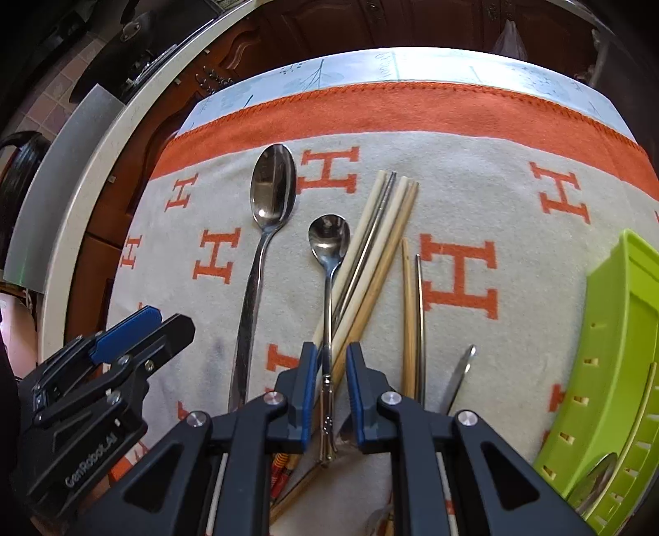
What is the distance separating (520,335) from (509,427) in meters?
0.052

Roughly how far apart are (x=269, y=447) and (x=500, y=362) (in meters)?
0.118

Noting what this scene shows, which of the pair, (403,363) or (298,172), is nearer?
(403,363)

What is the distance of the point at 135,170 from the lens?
29.5cm

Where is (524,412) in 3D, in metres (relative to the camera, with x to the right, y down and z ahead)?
(0.107, 0.071, 0.094)

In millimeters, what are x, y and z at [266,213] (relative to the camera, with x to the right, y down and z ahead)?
(-44, -49, 166)

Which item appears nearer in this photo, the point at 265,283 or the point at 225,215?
the point at 265,283

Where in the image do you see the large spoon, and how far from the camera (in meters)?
(266, 230), 0.170 meters

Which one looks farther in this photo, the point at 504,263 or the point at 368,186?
the point at 368,186

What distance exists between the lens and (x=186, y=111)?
35.2cm

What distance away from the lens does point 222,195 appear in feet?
0.660

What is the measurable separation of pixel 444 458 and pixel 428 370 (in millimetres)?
62

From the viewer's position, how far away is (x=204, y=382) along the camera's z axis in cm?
16.2

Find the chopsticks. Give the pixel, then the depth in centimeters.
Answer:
(371,255), 14.3 centimeters

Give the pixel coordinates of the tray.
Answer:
(613,330)

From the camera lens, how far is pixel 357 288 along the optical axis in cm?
14.0

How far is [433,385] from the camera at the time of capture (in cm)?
11.7

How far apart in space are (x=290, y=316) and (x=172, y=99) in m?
0.486

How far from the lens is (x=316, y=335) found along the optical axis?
14.2cm

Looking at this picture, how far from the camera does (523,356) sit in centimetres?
10.3
